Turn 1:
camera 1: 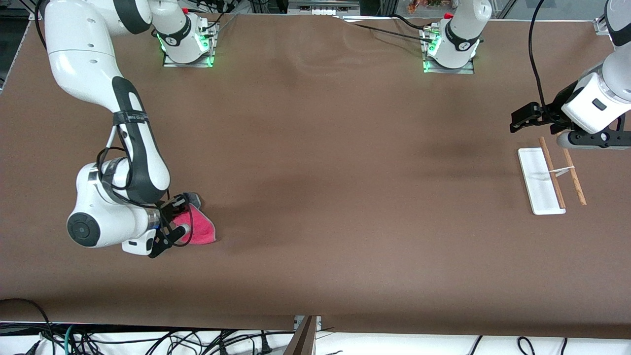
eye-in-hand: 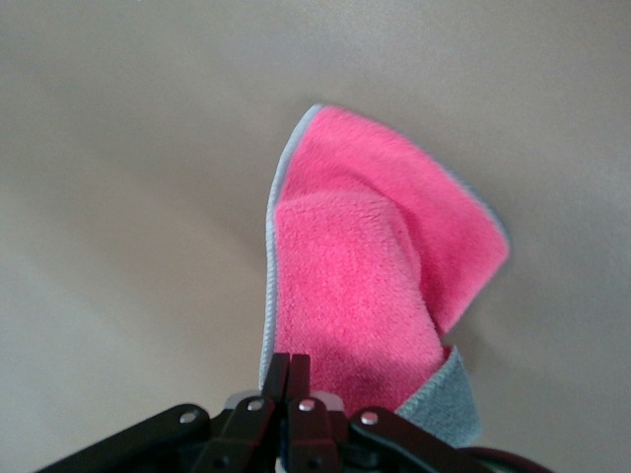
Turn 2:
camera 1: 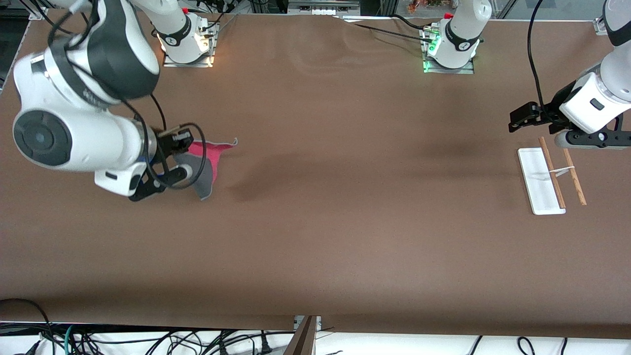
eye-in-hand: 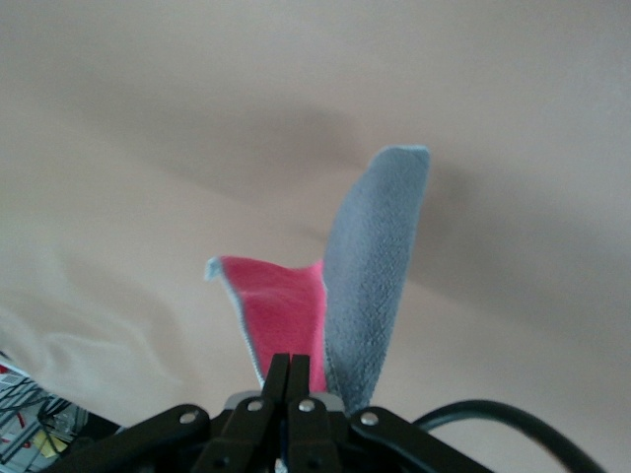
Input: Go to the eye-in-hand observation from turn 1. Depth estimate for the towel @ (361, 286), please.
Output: The z-distance from the camera to the towel @ (361, 286) is 7.1 inches.
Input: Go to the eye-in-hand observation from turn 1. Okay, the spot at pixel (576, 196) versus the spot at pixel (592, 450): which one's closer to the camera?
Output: The spot at pixel (576, 196) and the spot at pixel (592, 450) differ in depth, and the closer of them is the spot at pixel (576, 196).
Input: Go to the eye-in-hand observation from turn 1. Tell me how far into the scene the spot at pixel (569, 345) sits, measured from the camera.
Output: The spot at pixel (569, 345) has a depth from the camera of 8.5 inches.
